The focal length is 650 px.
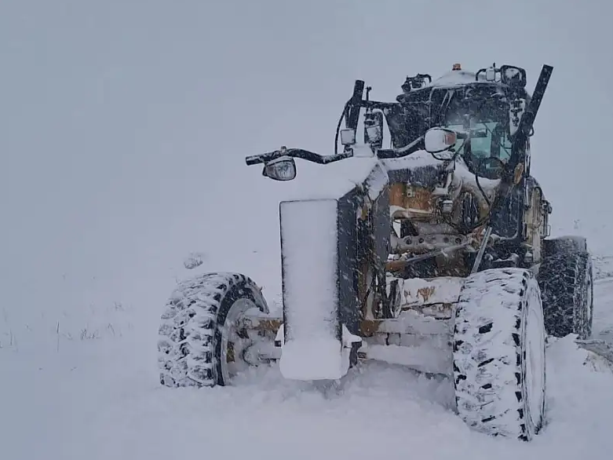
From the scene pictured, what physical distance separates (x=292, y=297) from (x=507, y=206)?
2.52 metres

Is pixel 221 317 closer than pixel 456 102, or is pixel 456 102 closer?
pixel 221 317

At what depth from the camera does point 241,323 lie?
457 centimetres

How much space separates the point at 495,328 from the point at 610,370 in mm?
1982

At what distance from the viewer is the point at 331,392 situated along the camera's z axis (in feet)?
13.4

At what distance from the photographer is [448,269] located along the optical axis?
5386 mm

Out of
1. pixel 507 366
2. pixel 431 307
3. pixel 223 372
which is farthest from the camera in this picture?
pixel 431 307

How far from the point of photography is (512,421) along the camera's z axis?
3282 millimetres

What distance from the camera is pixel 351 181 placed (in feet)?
12.6

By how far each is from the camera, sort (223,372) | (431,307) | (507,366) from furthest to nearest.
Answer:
(431,307) → (223,372) → (507,366)

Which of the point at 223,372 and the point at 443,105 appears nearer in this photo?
the point at 223,372

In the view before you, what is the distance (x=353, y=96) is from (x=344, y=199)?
2.33 meters

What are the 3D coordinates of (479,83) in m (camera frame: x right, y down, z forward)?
(1.53, -1.30, 5.70)

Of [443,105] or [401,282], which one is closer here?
[401,282]

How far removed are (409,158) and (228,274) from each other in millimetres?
1577

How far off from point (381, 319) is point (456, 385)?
2.60ft

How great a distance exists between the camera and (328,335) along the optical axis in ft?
11.9

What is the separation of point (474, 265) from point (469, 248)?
45 cm

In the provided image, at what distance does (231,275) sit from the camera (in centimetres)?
482

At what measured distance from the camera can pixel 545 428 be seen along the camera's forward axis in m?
3.61

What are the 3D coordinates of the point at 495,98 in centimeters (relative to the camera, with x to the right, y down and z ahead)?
(167, -116, 565)

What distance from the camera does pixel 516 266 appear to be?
17.9 ft

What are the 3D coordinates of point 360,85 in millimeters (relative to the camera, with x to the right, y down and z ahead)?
(479, -1274, 5740)
